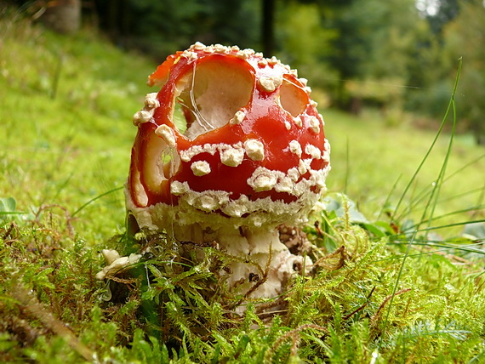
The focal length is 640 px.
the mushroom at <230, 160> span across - 63 millimeters
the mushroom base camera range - 212 millimeters
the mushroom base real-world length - 47 millimeters
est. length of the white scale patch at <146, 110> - 12 millimeters
